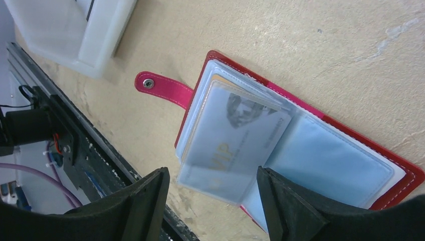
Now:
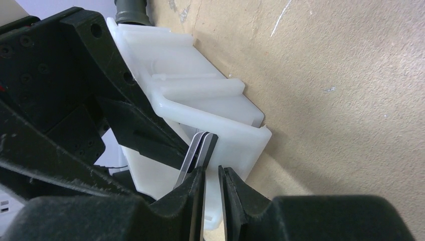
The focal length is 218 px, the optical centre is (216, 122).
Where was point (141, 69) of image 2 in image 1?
out of view
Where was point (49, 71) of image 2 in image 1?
moved
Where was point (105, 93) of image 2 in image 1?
moved
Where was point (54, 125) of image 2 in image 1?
moved
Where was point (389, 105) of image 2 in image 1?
out of view
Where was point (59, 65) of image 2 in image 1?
moved
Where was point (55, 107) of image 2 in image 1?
moved
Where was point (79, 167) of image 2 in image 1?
moved
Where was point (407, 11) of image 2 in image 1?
out of view
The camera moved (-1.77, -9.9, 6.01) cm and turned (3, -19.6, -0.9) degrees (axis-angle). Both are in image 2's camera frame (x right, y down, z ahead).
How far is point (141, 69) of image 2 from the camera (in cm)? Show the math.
Match in image 1: out of view, so can't triangulate
Depth ≈ 14.5 cm
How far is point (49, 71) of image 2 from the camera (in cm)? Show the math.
Match in image 1: it moved, so can't triangulate
Depth ≈ 11.8 cm
